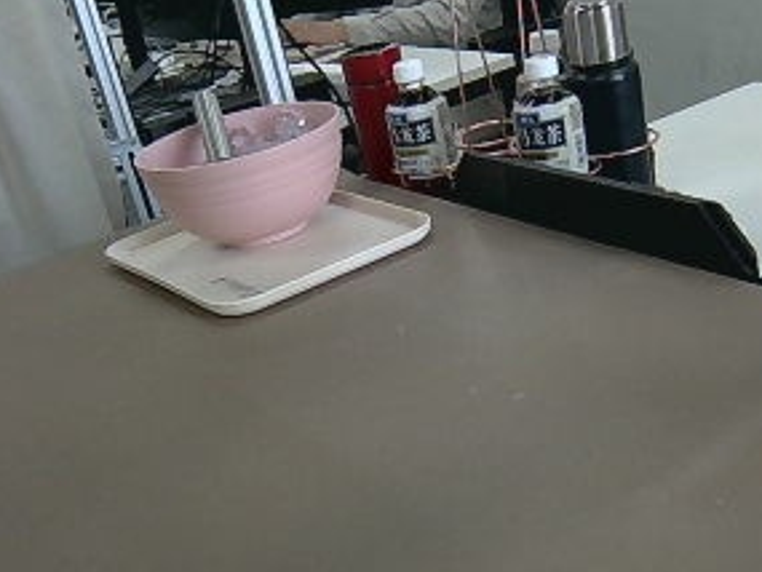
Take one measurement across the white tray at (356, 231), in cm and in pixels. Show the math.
True size ≈ 26.2 cm
Opposite edges: (147, 277), (426, 228)
Apparent size = √((426 - 147)² + (277 - 228)²) = 283 px
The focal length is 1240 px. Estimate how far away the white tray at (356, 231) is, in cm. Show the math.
Distance = focal length × true size / apparent size = 1240 × 26.2 / 283 = 114.8 cm
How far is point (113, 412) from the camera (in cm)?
89.3
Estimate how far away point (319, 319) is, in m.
0.977
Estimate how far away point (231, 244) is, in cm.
115.1
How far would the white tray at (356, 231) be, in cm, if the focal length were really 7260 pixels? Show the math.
Distance = focal length × true size / apparent size = 7260 × 26.2 / 283 = 672.1 cm
